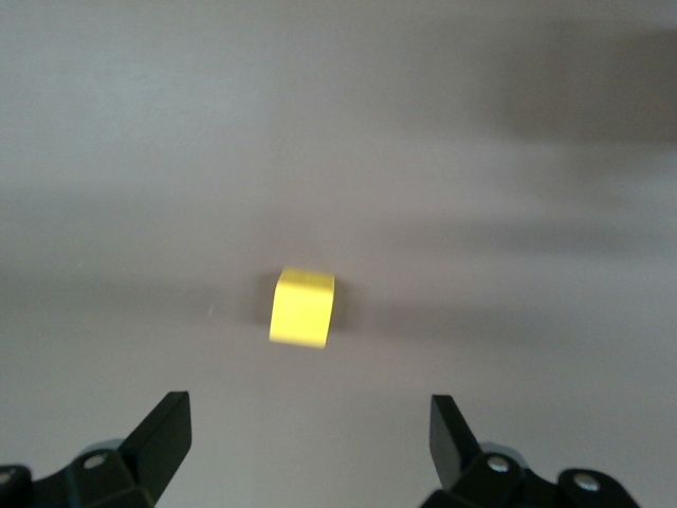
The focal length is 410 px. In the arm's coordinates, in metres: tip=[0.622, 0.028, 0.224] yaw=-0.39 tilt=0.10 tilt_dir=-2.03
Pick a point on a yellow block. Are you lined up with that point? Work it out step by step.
Yellow block: pixel (304, 293)
Spot straight below the gripper: (328, 266)
Gap right in the picture ≈ -0.020 m
Gap up in the picture ≈ -0.012 m
Picture right, in the arm's axes = (cos(yaw), sin(yaw)) = (cos(-0.39), sin(-0.39)) = (0.925, -0.380)
Picture up, in the arm's axes = (-sin(yaw), cos(yaw)) = (0.380, 0.925)
Move = gap right * picture right + gap up * picture up = -0.020 * (0.925, -0.380) + (-0.012) * (0.380, 0.925) = (-0.023, -0.004) m
Goal = tip + move = (0.622, 0.028) + (-0.023, -0.004) = (0.599, 0.024) m
Length of the move = sqrt((-0.023)^2 + (-0.004)^2) = 0.023 m
Lined up (within 0.02 m)? 0.023 >= 0.02, so no
